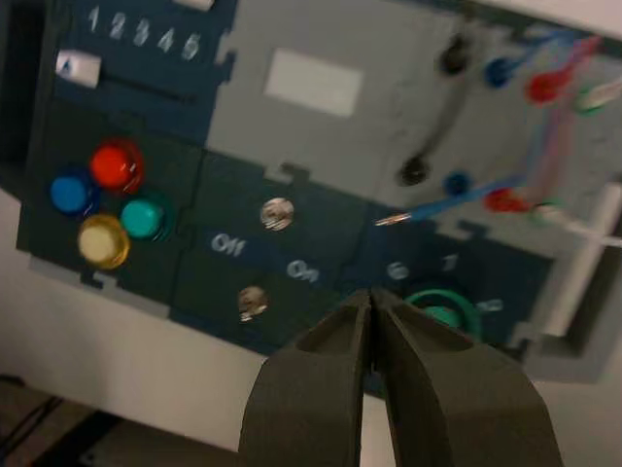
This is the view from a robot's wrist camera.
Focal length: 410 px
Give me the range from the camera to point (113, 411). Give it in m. around 0.391 m
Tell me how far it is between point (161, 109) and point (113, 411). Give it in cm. around 29.5 cm
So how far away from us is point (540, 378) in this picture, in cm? around 22.1 cm
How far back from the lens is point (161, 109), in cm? around 23.9 cm
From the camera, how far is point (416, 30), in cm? around 20.3 cm
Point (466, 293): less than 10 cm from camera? no
